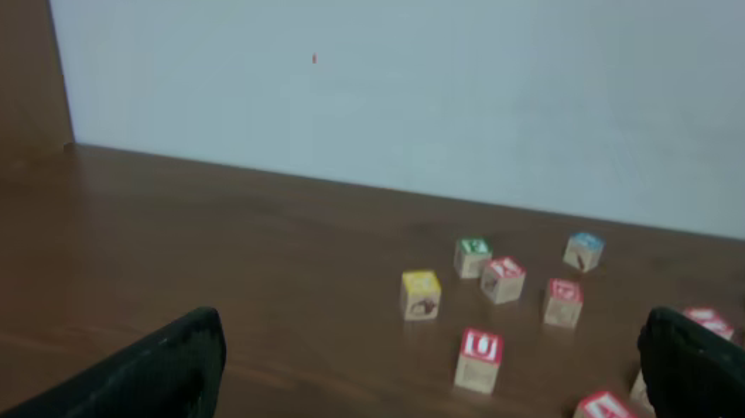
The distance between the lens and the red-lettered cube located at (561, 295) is 41.7 cm.
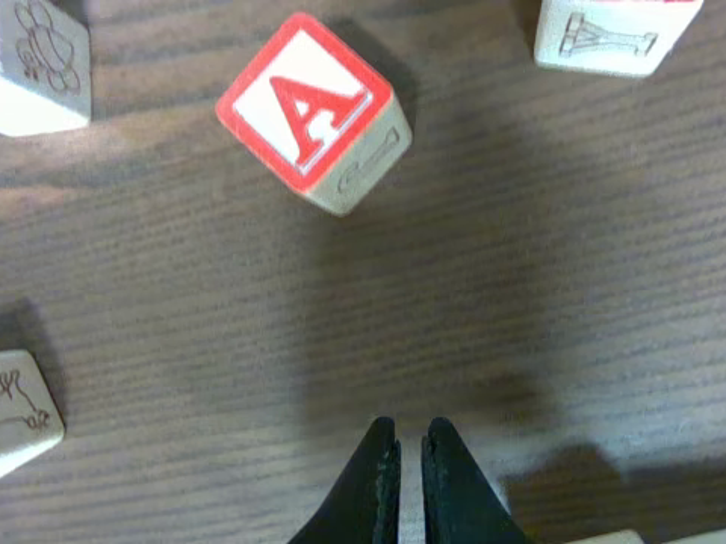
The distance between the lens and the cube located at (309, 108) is 10.2 cm.
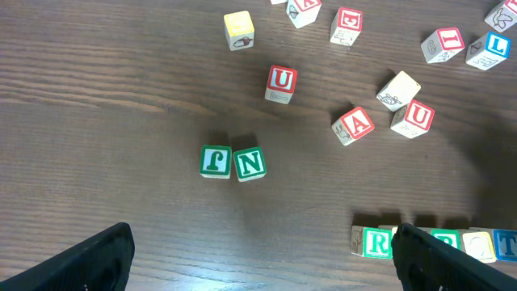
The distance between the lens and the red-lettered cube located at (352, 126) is 28.5 cm.
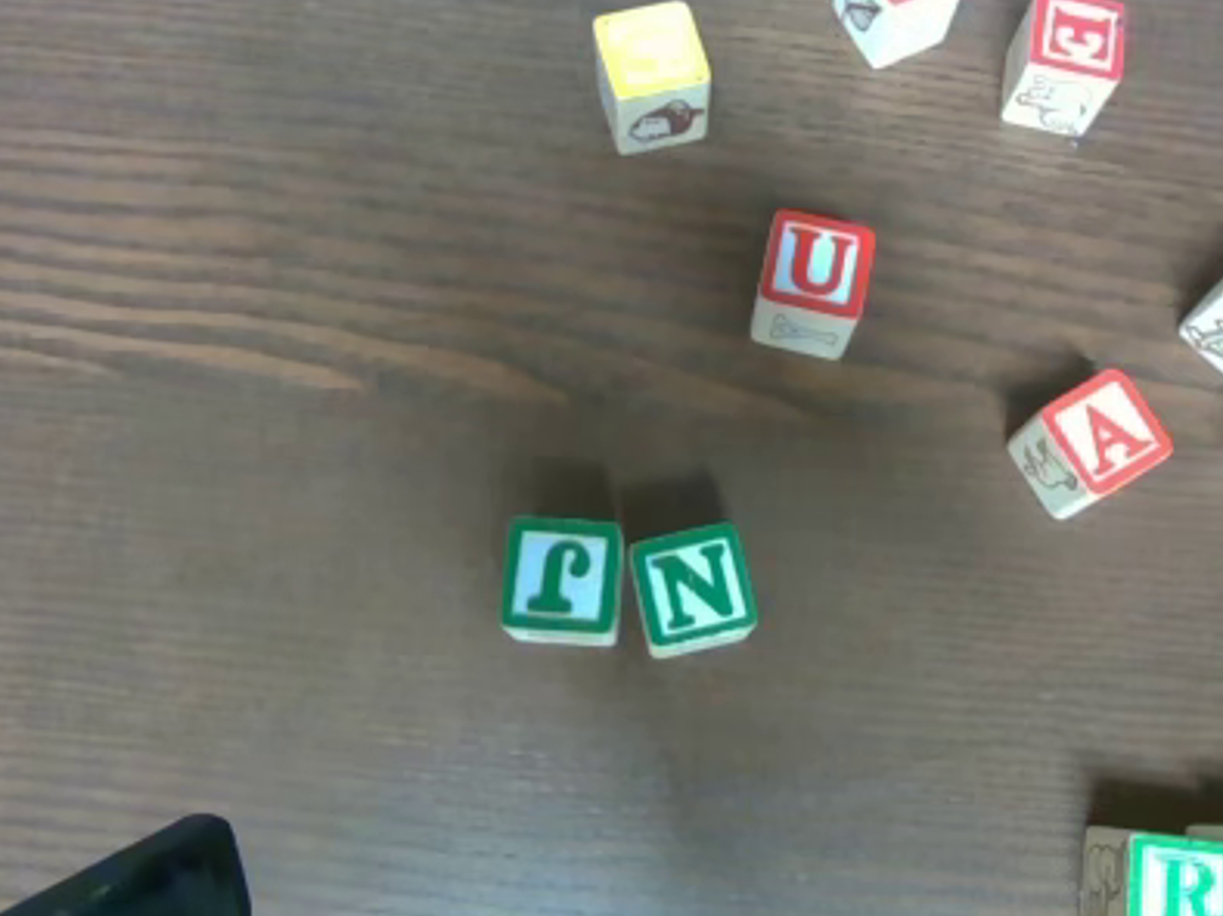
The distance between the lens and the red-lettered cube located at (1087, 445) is 28.5 cm.
